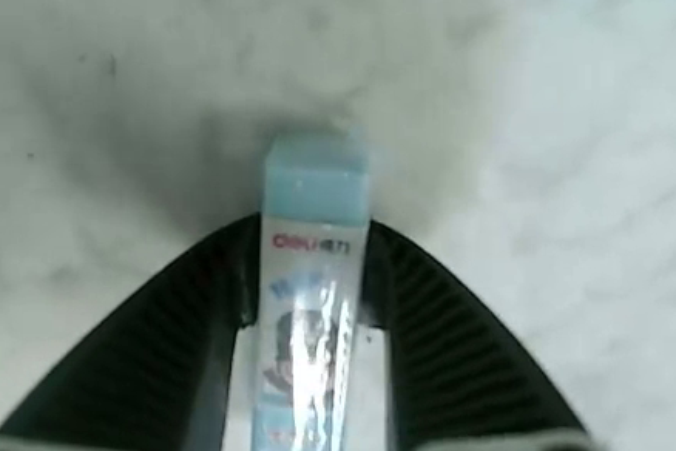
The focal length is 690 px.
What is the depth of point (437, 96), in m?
0.13
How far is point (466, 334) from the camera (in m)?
0.10
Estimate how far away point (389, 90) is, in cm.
12.4
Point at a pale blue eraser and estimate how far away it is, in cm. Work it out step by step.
Location: (312, 305)
Opposite edges: (258, 309), (356, 314)
Size in pixels = √((356 - 258)² + (314 - 309)²) = 98 px
Actual size ≈ 1.7 cm
Distance from the camera = focal length · actual size / size in pixels = 690 · 1.7 / 98 = 12.0 cm
